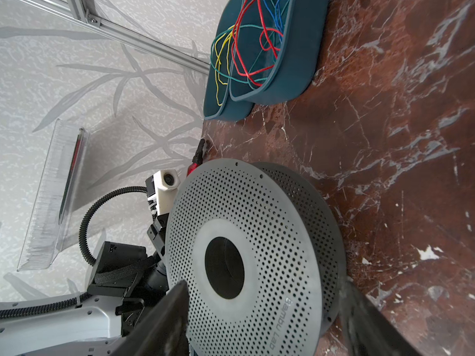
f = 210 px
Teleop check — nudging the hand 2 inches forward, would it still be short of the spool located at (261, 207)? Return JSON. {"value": true}
